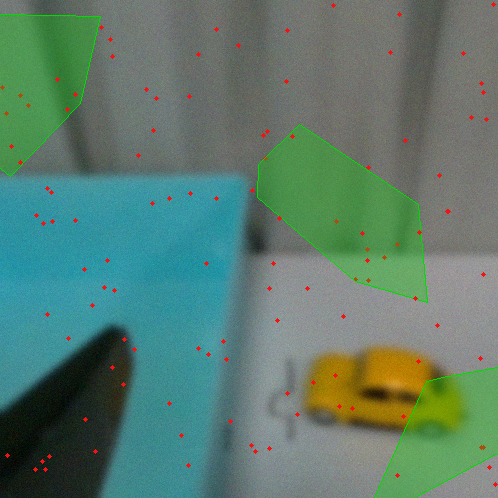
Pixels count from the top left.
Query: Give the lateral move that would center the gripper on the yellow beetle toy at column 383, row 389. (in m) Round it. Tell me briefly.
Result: Probably 0.04m to the right.
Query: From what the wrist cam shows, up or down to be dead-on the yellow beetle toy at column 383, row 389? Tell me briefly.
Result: Looks like down.
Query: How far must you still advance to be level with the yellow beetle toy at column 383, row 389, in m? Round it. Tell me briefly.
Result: Approximately 0.20m.
